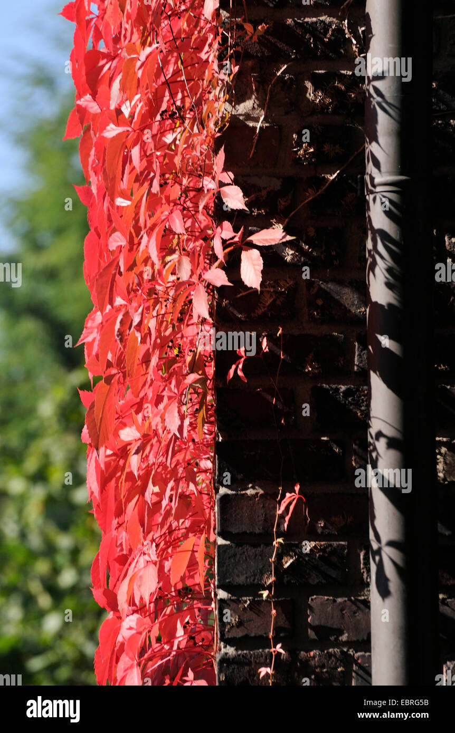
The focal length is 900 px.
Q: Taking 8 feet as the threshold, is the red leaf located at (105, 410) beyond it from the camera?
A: No.
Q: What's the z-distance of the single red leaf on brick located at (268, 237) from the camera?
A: ~4.1 feet.
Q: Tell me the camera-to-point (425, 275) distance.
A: ~4.1 feet.
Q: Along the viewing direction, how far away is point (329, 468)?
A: ~4.4 feet.
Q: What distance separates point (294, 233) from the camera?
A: ~4.4 feet.
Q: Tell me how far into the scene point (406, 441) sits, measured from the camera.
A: ~4.0 feet.
